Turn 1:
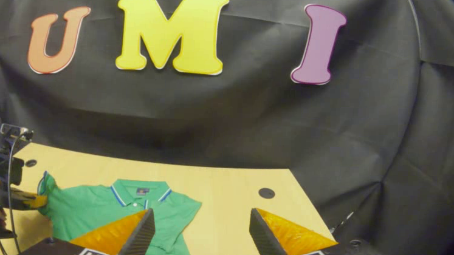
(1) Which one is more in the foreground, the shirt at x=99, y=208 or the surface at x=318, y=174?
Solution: the shirt at x=99, y=208
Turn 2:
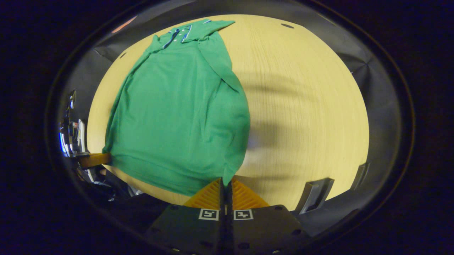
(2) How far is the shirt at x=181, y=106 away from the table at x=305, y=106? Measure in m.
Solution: 0.184 meters
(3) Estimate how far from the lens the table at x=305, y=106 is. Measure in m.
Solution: 0.137 meters
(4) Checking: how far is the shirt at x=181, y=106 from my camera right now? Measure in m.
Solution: 0.151 meters
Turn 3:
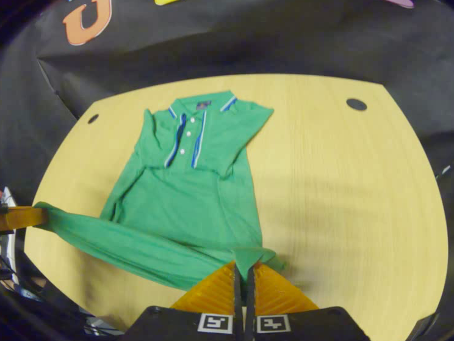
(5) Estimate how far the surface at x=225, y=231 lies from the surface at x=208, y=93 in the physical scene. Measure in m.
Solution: 0.420 meters
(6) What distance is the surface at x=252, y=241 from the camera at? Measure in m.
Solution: 0.245 meters
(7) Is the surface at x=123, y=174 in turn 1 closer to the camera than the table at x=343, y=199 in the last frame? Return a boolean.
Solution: false
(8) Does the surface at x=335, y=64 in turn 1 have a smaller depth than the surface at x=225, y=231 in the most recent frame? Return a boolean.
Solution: false
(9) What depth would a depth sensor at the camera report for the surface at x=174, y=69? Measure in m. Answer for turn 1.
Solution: 0.555 meters
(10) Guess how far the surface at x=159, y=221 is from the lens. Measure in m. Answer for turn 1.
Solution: 0.396 meters
